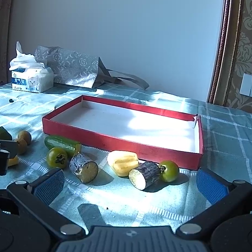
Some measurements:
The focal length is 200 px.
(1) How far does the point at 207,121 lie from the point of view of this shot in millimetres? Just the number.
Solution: 555
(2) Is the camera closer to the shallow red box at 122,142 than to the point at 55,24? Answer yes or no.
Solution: Yes
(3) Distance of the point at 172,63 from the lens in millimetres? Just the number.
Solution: 869
